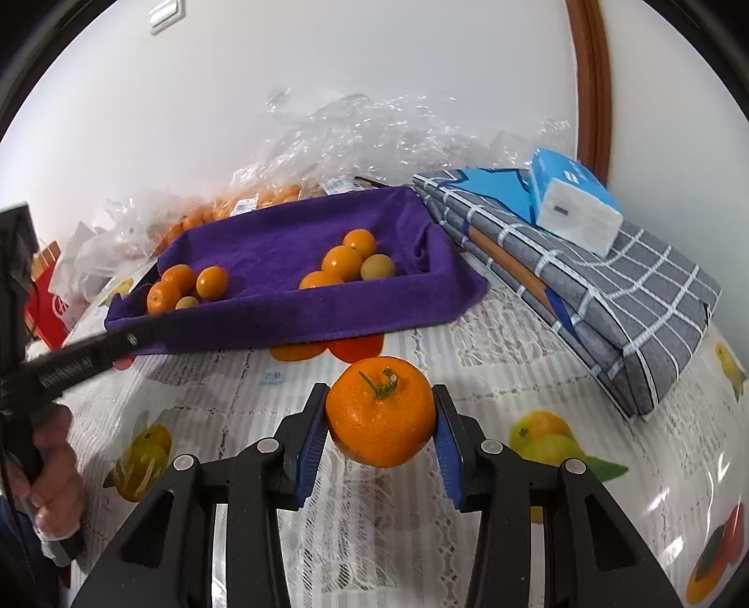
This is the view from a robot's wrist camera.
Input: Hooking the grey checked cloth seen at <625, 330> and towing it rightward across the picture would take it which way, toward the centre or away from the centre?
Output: away from the centre
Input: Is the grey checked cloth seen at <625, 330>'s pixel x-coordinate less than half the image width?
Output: no
